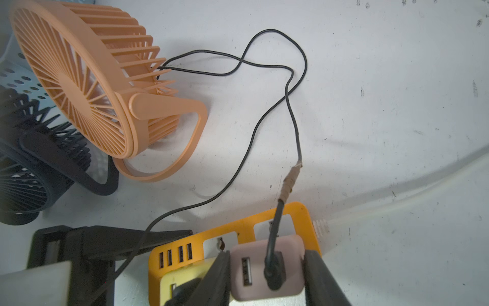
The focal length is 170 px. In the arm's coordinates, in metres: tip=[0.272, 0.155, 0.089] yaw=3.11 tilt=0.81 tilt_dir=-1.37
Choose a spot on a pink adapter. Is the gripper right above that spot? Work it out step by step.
Pink adapter: at (290, 265)
Going straight down, the gripper lands at: (262, 257)
Offset right in the picture: about 0.016 m
Offset up in the picture: about 0.001 m
Picture right, in the arm's axes = (cos(yaw), sin(yaw)) = (cos(3.11), sin(3.11)) = (-1.000, 0.032)
Picture up, in the arm's axes = (-sin(yaw), cos(yaw)) = (-0.032, -1.000)
Move = offset right * picture right + offset up * picture up = 0.016 * (-1.000, 0.032) + 0.001 * (-0.032, -1.000) = (-0.016, 0.000) m
Target = tip + move = (0.272, 0.155) + (-0.016, 0.000) = (0.256, 0.155) m
Length of the move = sqrt((-0.016)^2 + 0.000^2) = 0.016 m
Lined up (within 0.02 m)? 0.016 < 0.02, so yes
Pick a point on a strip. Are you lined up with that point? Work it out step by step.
Strip: at (246, 225)
Going straight down, the gripper lands at: (262, 257)
Offset right in the picture: about -0.025 m
Offset up in the picture: about 0.014 m
Picture right, in the arm's axes = (cos(yaw), sin(yaw)) = (cos(3.11), sin(3.11)) = (-1.000, 0.032)
Picture up, in the arm's axes = (-sin(yaw), cos(yaw)) = (-0.032, -1.000)
Move = offset right * picture right + offset up * picture up = -0.025 * (-1.000, 0.032) + 0.014 * (-0.032, -1.000) = (0.025, -0.015) m
Target = tip + move = (0.272, 0.155) + (0.025, -0.015) = (0.297, 0.140) m
Length of the move = sqrt(0.025^2 + (-0.015)^2) = 0.029 m
Lined up (within 0.02 m)? 0.029 >= 0.02, so no
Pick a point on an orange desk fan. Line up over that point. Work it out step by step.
Orange desk fan: at (79, 79)
Going straight down, the gripper lands at: (262, 257)
Offset right in the picture: about -0.146 m
Offset up in the picture: about 0.119 m
Picture right, in the arm's axes = (cos(yaw), sin(yaw)) = (cos(3.11), sin(3.11)) = (-1.000, 0.032)
Picture up, in the arm's axes = (-sin(yaw), cos(yaw)) = (-0.032, -1.000)
Move = offset right * picture right + offset up * picture up = -0.146 * (-1.000, 0.032) + 0.119 * (-0.032, -1.000) = (0.142, -0.124) m
Target = tip + move = (0.272, 0.155) + (0.142, -0.124) = (0.414, 0.031) m
Length of the move = sqrt(0.142^2 + (-0.124)^2) = 0.189 m
Already lined up (within 0.02 m)? 0.189 >= 0.02, so no
